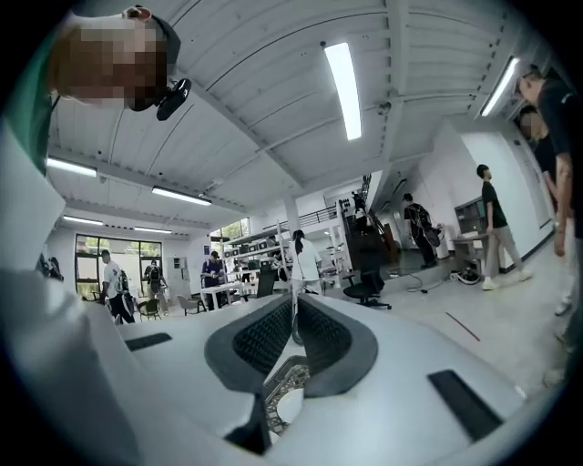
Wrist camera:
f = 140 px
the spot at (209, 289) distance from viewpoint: 2.61 m
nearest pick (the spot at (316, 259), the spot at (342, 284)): the spot at (316, 259)
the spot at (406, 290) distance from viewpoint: 2.14 m
